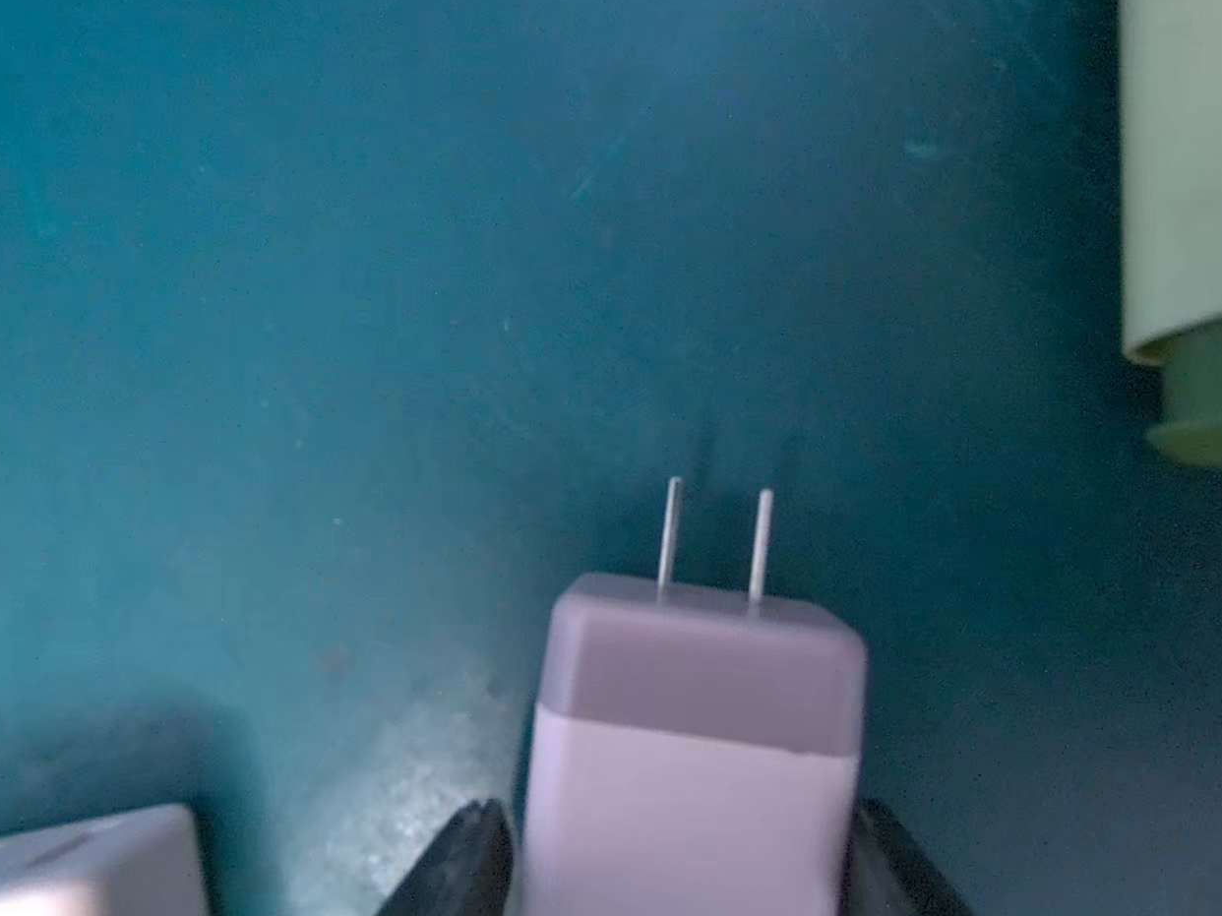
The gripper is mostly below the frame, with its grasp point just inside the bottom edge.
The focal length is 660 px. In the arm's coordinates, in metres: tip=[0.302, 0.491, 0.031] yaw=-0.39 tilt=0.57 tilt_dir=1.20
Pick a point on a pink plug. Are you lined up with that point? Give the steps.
Pink plug: at (691, 889)
Going straight down, the gripper lands at: (683, 876)
Offset right in the image ~ 0.000 m
Offset up in the image ~ 0.004 m
Image right, in the arm's axes = (cos(yaw), sin(yaw)) = (cos(-0.39), sin(-0.39)) = (0.925, -0.380)
Image up, in the arm's axes = (-sin(yaw), cos(yaw)) = (0.380, 0.925)
Move = offset right * image right + offset up * image up = 0.000 * (0.925, -0.380) + 0.004 * (0.380, 0.925) = (0.002, 0.004) m
Target = tip + move = (0.302, 0.491) + (0.002, 0.004) = (0.304, 0.495) m
Length of the move = sqrt(0.002**2 + 0.004**2) = 0.004 m
Lined up (within 0.02 m)? 0.004 < 0.02, so yes
